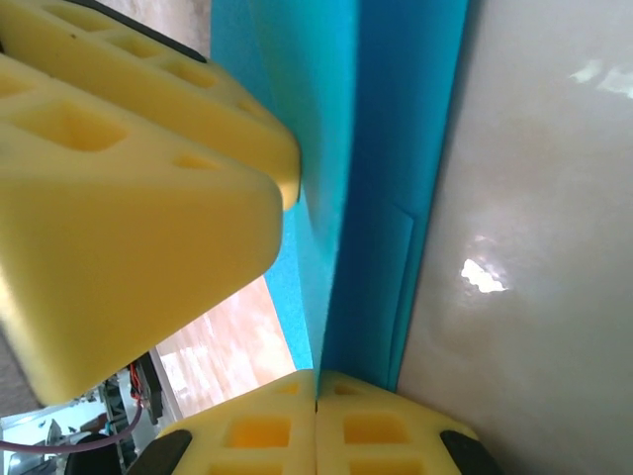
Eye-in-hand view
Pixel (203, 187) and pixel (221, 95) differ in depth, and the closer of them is pixel (203, 187).
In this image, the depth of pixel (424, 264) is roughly 7.0 cm.
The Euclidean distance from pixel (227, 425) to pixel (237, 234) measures 3.3 cm.
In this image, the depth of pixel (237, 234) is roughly 6.0 cm.
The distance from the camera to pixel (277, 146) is 7.7 cm.
